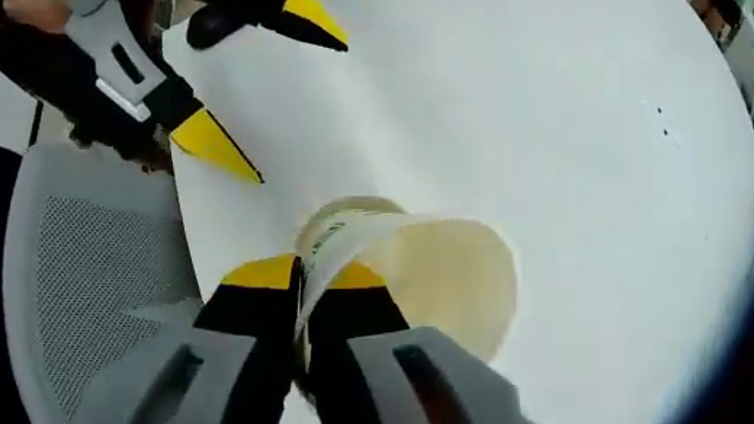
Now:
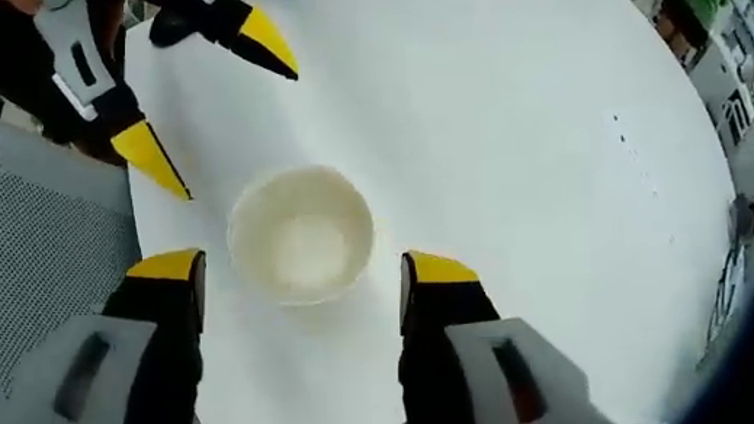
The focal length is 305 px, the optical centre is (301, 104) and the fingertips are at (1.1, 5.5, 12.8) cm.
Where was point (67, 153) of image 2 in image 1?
[111, 168]
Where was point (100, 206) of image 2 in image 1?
[147, 216]
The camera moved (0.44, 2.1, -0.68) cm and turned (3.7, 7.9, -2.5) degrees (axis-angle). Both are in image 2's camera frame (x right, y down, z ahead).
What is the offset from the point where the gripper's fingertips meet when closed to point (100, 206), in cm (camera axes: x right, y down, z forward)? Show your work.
Same point in image 1: (147, 216)
Lens distortion: too large to triangulate
Depth by eye ≈ 25.5 cm
Right of the camera ≈ -20.9 cm
Down from the camera ≈ 10.7 cm
Offset = (right, down, depth) - fingertips = (-20.9, 10.7, 25.5) - (1.1, 5.5, 12.8) = (-22.0, 5.2, 12.7) cm
If I closed now, would that point be between the fingertips? no
